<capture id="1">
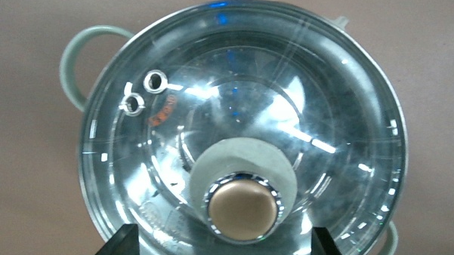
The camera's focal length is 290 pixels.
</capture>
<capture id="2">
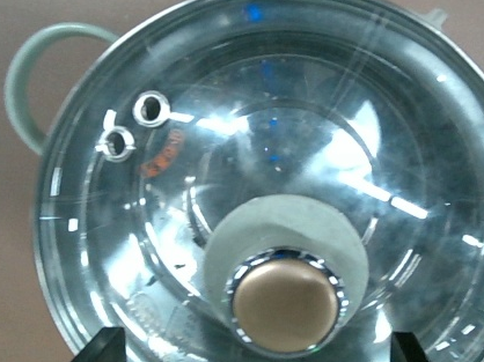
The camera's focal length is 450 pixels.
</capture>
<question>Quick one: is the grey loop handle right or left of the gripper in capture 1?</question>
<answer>left</answer>
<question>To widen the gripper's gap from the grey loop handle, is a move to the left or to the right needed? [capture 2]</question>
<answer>right</answer>
